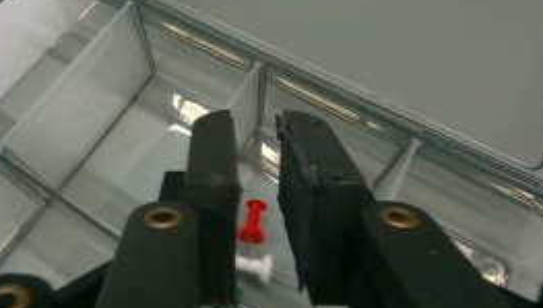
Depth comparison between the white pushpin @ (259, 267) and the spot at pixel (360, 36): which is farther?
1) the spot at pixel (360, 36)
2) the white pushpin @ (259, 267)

1

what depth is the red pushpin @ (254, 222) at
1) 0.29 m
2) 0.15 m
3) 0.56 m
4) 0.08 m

2

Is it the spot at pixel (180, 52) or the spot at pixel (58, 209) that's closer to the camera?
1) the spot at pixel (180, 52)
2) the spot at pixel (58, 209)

2

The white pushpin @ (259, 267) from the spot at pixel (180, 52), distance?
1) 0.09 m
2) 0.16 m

1

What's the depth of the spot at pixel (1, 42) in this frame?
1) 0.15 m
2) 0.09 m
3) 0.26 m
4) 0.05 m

1

